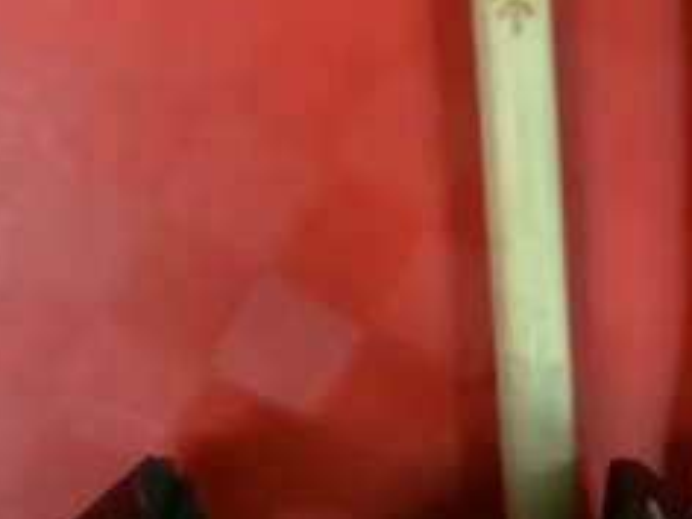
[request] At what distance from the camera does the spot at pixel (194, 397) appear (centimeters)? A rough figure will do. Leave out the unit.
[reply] 10
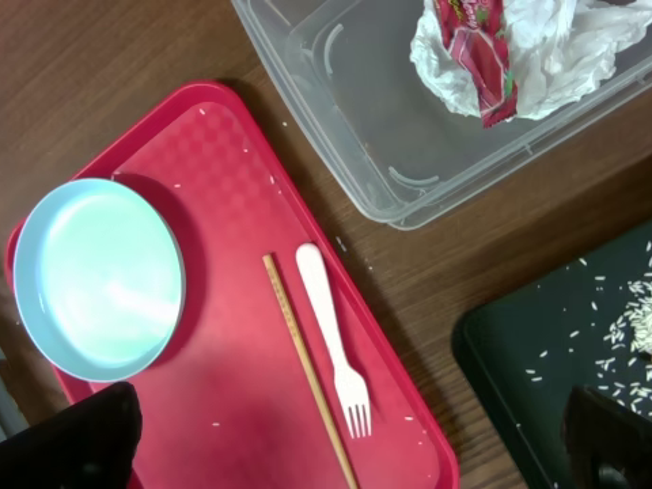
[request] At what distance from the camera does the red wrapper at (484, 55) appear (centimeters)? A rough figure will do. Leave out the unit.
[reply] 28
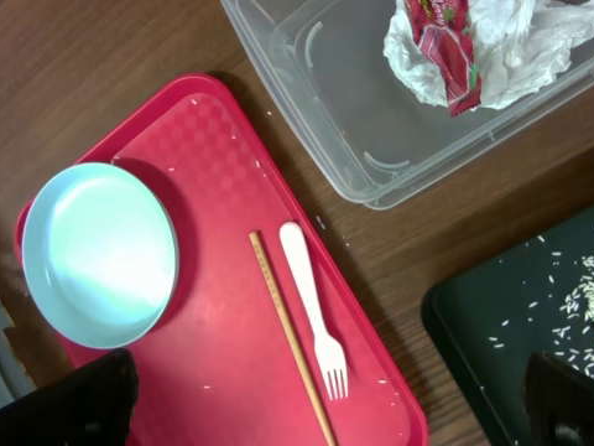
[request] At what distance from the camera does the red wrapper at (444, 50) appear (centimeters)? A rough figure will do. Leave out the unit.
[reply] 28
